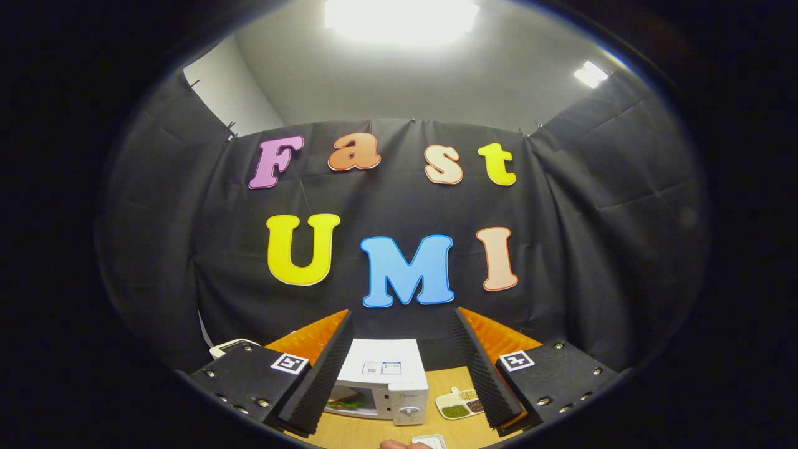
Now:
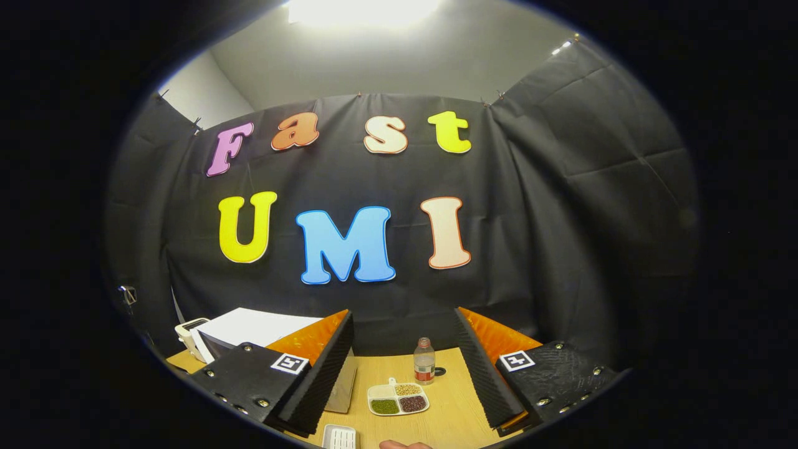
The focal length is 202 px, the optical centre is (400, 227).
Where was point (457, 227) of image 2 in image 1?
[507, 254]
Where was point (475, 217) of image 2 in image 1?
[521, 245]
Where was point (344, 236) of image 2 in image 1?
[409, 262]
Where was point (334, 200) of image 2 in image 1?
[398, 227]
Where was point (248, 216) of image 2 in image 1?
[305, 237]
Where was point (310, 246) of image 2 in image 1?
[375, 271]
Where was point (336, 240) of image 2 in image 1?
[402, 266]
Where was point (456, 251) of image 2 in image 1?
[506, 275]
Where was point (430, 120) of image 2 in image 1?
[480, 151]
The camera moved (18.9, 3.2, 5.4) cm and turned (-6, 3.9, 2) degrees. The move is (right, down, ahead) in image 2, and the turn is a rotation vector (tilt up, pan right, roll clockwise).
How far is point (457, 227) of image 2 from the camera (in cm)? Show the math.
Match in image 1: (507, 254)
Lens distortion: too large to triangulate
Depth by eye ≈ 76.5 cm
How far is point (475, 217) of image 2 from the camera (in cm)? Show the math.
Match in image 1: (521, 245)
Lens distortion: too large to triangulate
Depth by eye ≈ 77.7 cm
